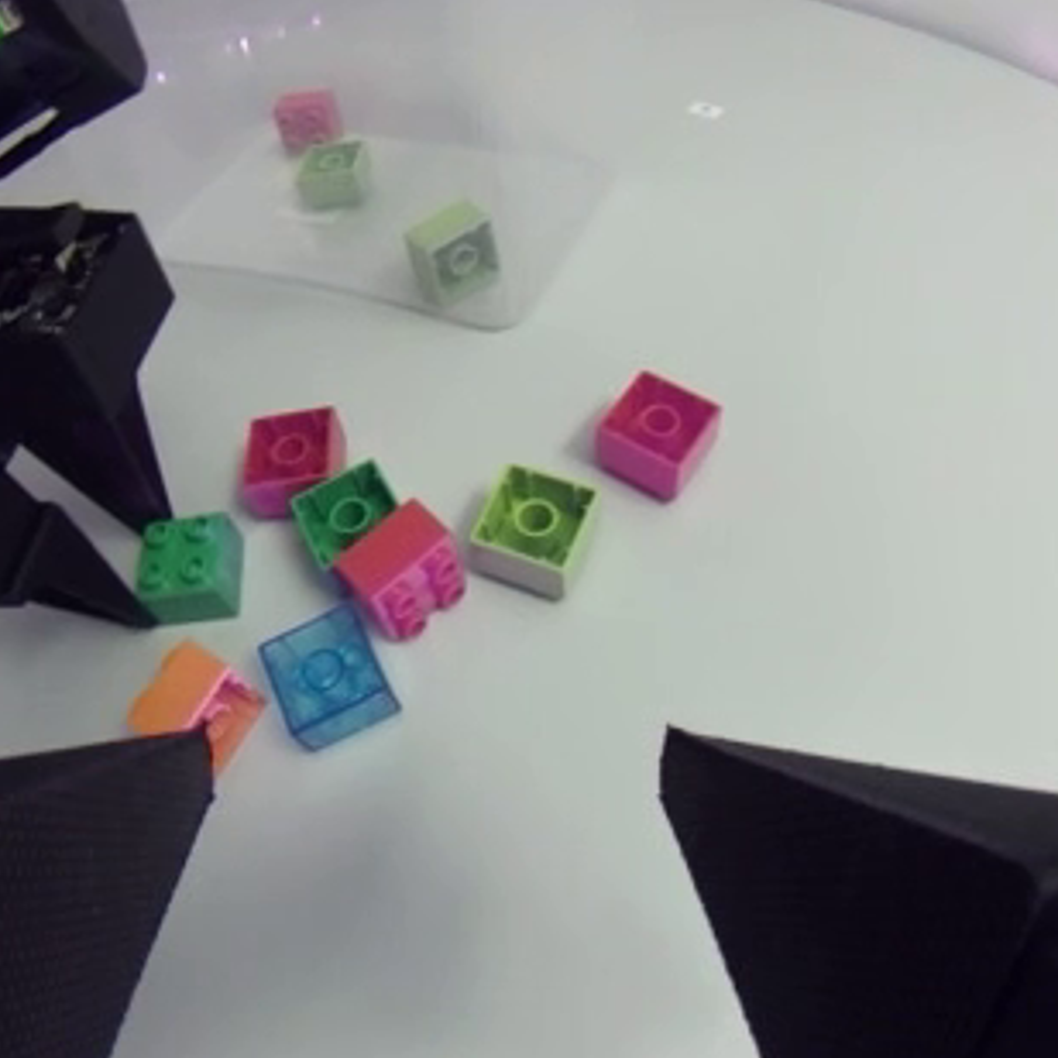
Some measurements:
The magenta brick at (657, 431) is how far from the lime brick at (534, 530)? [millimeters] No need to be exact. Answer: 57 mm
Say the depth of the magenta brick at (657, 431). [millimeters] No need to be exact. Answer: 258 mm
Planning a pinch grasp: is the magenta brick at (657, 431) narrower than the 70 mm finger gap? Answer yes or no. Answer: yes
From the camera, how far is the lime brick at (534, 530)? [millimeters] No need to be exact. Answer: 248 mm
